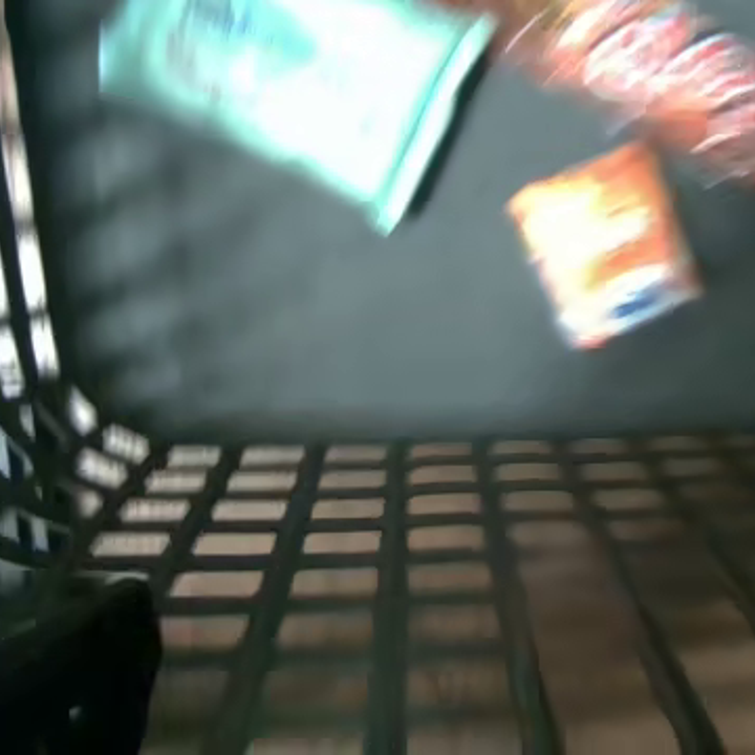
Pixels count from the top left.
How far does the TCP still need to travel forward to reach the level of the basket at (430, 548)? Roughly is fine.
About 11 centimetres.
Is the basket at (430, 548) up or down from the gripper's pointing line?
Down.
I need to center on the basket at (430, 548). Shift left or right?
Left.
